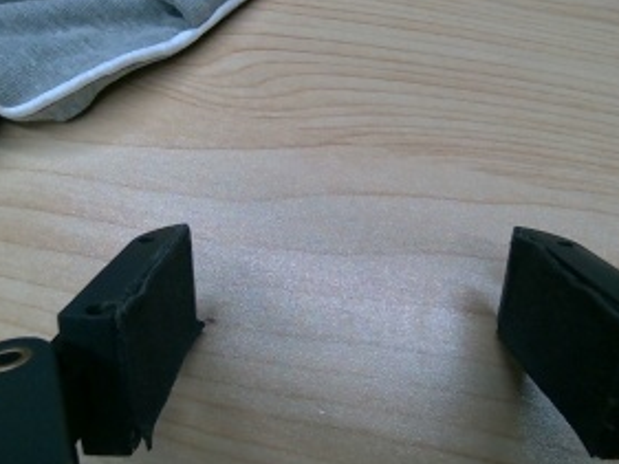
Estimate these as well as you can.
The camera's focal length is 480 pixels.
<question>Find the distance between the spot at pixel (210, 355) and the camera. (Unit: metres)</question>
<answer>0.10 metres</answer>
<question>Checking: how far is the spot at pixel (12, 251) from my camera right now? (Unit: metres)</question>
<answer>0.11 metres</answer>
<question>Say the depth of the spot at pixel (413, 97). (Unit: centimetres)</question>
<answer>14 centimetres</answer>
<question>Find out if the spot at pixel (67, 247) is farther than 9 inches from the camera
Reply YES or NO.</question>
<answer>NO</answer>
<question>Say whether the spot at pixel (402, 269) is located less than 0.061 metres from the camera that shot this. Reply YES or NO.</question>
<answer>NO</answer>
